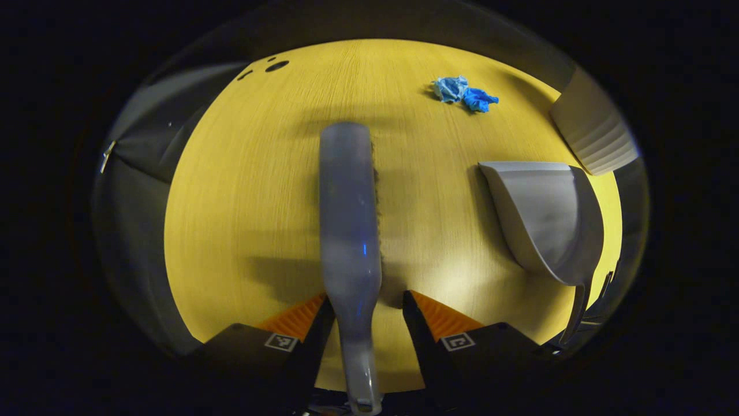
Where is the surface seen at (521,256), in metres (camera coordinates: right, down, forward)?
(0.147, 0.049, 0.127)

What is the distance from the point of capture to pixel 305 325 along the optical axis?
0.284 ft

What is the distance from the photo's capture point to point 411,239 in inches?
6.12

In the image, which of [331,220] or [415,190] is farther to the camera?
[415,190]

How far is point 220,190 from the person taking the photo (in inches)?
6.77

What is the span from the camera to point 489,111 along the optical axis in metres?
0.18

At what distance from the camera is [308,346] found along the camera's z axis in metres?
0.07

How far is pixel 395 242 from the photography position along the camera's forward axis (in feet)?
0.51

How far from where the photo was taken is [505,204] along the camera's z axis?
13.4cm

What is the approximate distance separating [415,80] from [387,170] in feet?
0.57

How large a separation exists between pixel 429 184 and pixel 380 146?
6.4cm

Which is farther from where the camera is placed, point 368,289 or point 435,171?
point 435,171

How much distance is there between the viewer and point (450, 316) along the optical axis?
91 millimetres

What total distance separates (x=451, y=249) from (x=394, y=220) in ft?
0.20

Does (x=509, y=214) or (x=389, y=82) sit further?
(x=389, y=82)

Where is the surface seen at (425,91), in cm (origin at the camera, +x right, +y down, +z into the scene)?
(7.5, -17.8, 18.5)

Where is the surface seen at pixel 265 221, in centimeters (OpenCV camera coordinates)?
(-10.2, 1.1, 16.2)

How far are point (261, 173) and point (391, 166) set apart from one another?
0.14 m

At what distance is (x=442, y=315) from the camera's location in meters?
0.10

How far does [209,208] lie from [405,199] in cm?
23.2

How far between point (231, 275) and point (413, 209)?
0.690ft
